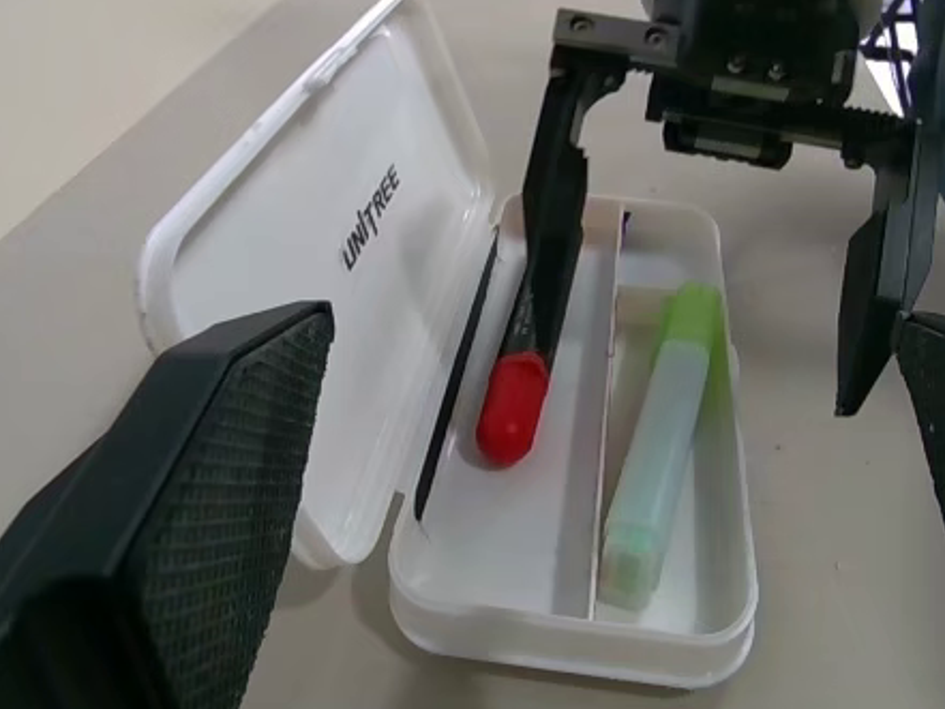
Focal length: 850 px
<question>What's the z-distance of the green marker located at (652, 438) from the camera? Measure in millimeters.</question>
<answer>Approx. 236 millimeters.</answer>
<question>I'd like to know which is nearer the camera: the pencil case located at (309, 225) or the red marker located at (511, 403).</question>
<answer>The pencil case.</answer>
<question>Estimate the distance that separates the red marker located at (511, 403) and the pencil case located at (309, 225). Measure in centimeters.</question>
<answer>Approx. 7.7 centimeters.</answer>
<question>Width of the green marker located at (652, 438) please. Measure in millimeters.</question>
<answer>Approx. 15 millimeters.</answer>
